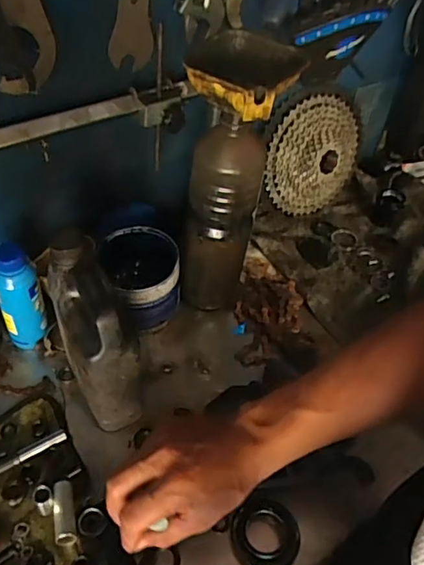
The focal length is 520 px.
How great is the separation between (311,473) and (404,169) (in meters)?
0.514

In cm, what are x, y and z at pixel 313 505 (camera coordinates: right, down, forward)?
(9.3, 21.2, 51.4)

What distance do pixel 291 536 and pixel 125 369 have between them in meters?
0.212

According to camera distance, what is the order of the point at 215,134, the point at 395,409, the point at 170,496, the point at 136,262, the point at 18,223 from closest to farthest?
the point at 170,496 → the point at 395,409 → the point at 215,134 → the point at 18,223 → the point at 136,262

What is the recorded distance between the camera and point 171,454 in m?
0.415

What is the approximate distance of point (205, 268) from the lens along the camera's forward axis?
0.637 meters

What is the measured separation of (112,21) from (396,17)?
0.389 m

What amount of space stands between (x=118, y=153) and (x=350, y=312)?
1.161 ft

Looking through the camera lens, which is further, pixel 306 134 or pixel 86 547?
pixel 306 134

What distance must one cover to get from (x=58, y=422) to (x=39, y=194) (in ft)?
0.825

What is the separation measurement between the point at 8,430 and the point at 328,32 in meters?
0.567

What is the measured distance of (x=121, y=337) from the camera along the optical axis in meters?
0.440

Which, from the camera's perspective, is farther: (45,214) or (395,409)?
(45,214)

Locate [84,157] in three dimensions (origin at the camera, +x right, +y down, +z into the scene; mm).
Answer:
(-150, -145, 581)

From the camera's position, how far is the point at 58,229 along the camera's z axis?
58.9 centimetres

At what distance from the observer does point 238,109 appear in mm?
448

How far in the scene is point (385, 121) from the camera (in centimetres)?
86.1

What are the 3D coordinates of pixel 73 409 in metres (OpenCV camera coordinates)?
(-0.159, 0.143, 0.572)

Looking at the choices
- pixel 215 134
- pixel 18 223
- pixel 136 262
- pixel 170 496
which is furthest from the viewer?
pixel 136 262

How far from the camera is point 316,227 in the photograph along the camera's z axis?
80.0cm

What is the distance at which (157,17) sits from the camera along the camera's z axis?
1.650 feet

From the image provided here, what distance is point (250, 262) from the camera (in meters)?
0.726

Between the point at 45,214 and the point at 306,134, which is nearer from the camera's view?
the point at 45,214
